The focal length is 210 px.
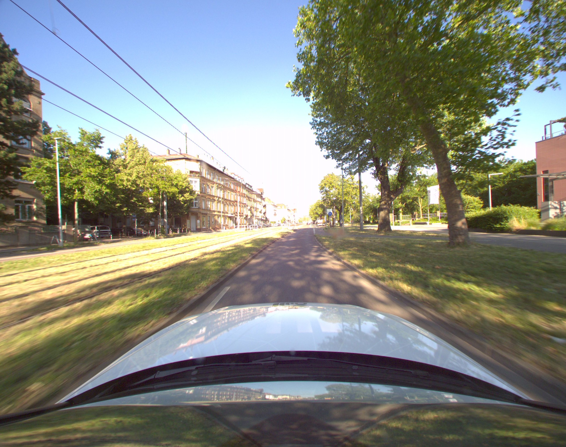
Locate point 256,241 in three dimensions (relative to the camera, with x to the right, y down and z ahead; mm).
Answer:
(-2187, 1360, 15193)

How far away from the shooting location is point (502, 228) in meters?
13.8

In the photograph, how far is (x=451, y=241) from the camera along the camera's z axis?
8793mm

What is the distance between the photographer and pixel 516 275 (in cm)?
473

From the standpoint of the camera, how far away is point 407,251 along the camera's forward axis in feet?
30.0

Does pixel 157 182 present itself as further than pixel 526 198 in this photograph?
No

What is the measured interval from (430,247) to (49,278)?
12.8 meters

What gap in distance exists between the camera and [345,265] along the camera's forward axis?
25.1ft

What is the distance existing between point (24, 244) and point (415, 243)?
30159 millimetres

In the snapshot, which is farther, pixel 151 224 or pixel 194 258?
pixel 151 224

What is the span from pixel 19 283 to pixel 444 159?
540 inches

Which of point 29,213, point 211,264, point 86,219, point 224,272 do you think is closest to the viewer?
point 224,272

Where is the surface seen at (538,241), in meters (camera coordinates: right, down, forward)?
(10.88, 0.83, 9.17)

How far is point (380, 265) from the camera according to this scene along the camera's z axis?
22.1 feet

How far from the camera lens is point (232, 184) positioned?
220 ft

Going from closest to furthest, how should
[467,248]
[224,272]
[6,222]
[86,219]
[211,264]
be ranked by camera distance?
[224,272] < [211,264] < [467,248] < [6,222] < [86,219]

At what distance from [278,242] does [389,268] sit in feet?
36.8

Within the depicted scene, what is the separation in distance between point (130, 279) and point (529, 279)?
29.6 feet

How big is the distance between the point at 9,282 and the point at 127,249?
8.16 metres

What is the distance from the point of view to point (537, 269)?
4990mm

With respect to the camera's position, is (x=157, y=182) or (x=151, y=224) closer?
(x=157, y=182)

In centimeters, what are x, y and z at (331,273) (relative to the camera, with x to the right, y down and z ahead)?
(136, 154, 645)

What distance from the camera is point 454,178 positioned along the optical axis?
8149 mm
